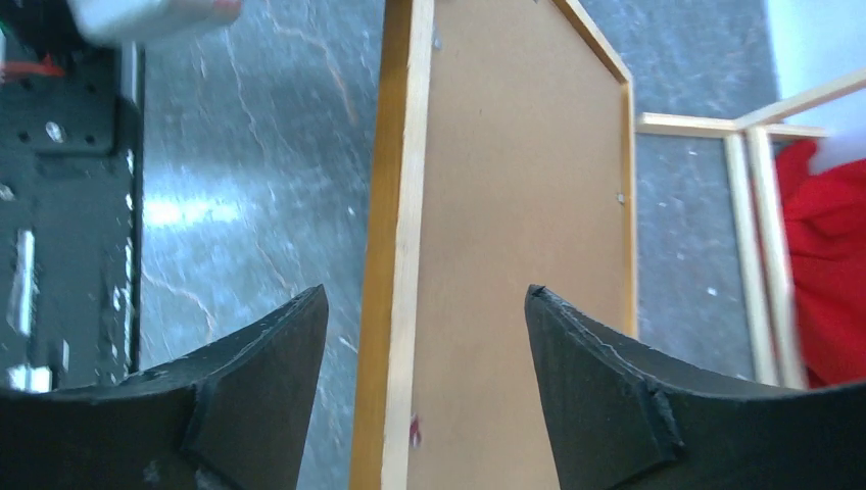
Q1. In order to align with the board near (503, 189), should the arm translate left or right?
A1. right

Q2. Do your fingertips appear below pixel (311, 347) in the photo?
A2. no

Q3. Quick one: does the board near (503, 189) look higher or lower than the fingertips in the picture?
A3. higher

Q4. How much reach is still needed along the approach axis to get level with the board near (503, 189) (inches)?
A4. 4.6 inches

